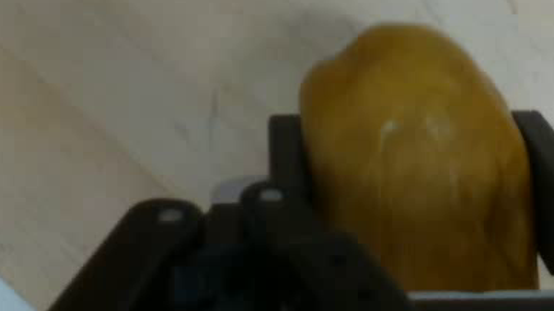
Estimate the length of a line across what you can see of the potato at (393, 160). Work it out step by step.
Actual size ≈ 4.0 cm
Opposite edges: (313, 167), (525, 150)
Size in pixels = √((525 - 313)² + (167 - 150)²) = 213 px
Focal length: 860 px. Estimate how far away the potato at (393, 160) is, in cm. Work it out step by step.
Distance = focal length · actual size / size in pixels = 860 · 4.0 / 213 = 16.2 cm
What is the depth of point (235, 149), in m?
0.209
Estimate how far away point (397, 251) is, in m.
0.153
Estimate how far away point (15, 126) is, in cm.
21.1
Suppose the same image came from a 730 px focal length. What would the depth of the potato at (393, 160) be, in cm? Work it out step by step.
Distance = focal length · actual size / size in pixels = 730 · 4.0 / 213 = 13.7 cm
